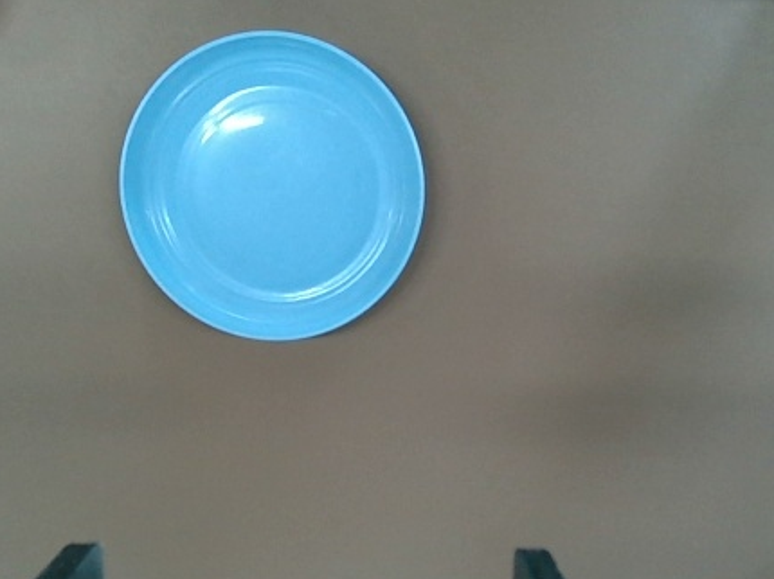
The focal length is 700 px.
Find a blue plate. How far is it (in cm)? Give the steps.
Location: (274, 175)
Endpoints: (272, 33), (272, 338)
Apparent size = 338 − 33 = 305 px
Real size ≈ 19.9 cm
Distance = focal length × real size / apparent size = 700 × 19.9 / 305 = 45.7 cm
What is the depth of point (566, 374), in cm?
49.2
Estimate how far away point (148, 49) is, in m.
0.460
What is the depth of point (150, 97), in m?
0.443
